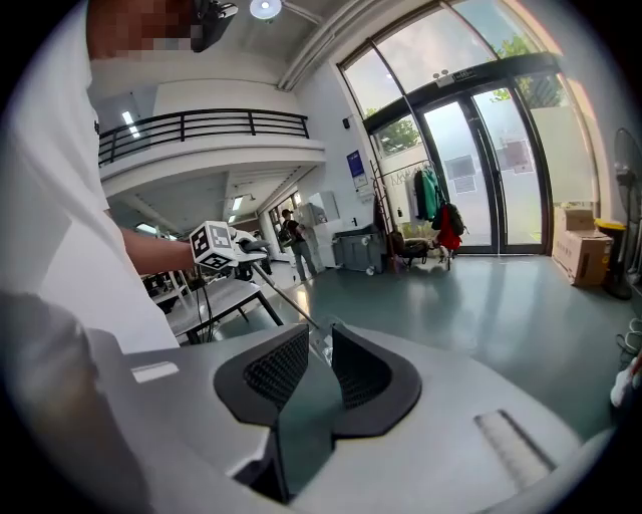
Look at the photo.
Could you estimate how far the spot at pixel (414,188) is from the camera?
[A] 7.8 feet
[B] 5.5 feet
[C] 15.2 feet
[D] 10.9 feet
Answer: B
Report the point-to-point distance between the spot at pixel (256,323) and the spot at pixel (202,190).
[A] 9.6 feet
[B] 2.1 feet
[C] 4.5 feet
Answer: A
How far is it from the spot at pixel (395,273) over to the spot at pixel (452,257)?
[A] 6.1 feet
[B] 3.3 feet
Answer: B
